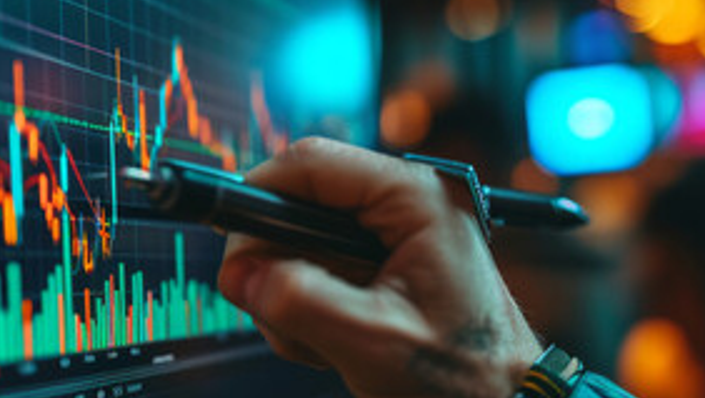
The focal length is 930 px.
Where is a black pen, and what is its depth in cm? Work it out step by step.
Position in the image: (306, 216)
Edge pixels: (121, 176), (586, 221)
Span in the image = sqrt((586 - 121)^2 + (221 - 176)^2) = 467 px
Actual span ≈ 13.7 cm
Depth = focal length * actual span / span in the image = 930 * 13.7 / 467 = 27.3 cm
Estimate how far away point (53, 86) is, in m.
0.275
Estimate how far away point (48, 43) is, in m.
0.273
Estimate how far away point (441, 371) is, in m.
0.297
